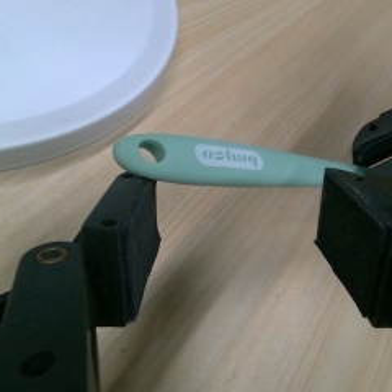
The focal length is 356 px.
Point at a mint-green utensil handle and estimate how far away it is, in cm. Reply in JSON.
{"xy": [229, 162], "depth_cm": 10.0}
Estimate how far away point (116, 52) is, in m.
0.16
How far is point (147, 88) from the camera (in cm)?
15.7
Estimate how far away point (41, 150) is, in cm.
12.9
